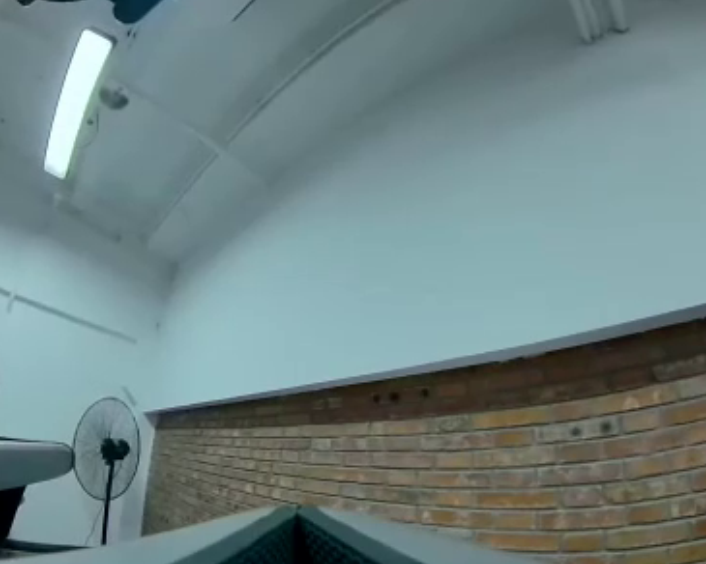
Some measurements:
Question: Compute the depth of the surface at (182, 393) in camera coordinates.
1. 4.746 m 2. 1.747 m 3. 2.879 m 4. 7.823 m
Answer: 2

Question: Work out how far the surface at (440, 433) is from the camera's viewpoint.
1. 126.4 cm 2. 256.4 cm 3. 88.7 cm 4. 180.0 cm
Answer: 3

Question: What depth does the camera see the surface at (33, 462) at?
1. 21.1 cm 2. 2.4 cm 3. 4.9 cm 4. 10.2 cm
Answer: 4

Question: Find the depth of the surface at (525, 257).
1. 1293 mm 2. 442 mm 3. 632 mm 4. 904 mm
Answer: 4

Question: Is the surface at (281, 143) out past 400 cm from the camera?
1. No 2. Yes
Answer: 1

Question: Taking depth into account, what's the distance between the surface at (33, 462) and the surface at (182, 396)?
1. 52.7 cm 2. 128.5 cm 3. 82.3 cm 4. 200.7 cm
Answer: 4

